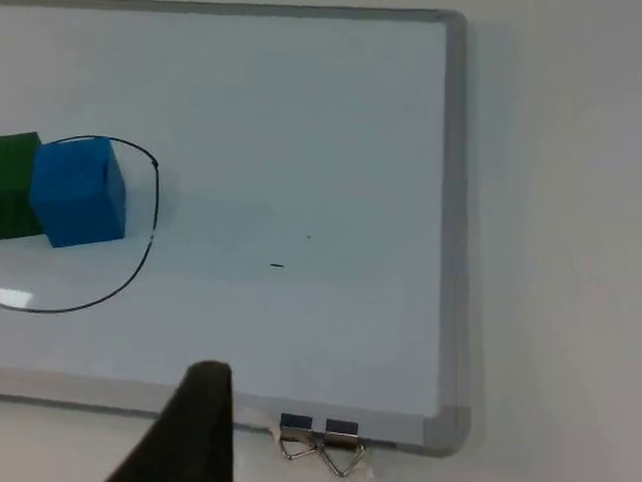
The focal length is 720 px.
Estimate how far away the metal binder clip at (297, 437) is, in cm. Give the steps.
Physical size ≈ 2.1 cm
Opposite edges: (297, 416), (297, 458)
Apparent size = 458 − 416 = 42 px
Distance from the camera = focal length × physical size ÷ apparent size = 720 × 2.1 ÷ 42 = 36.0 cm
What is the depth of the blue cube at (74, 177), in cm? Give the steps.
Physical size ≈ 6.6 cm
Opposite edges: (70, 142), (83, 243)
Apparent size = √((83 − 70)² + (243 − 142)²) = 102 px
Distance from the camera = focal length × physical size ÷ apparent size = 720 × 6.6 ÷ 102 = 46.6 cm
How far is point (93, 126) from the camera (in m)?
0.558
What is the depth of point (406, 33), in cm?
60.3
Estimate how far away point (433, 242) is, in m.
0.461
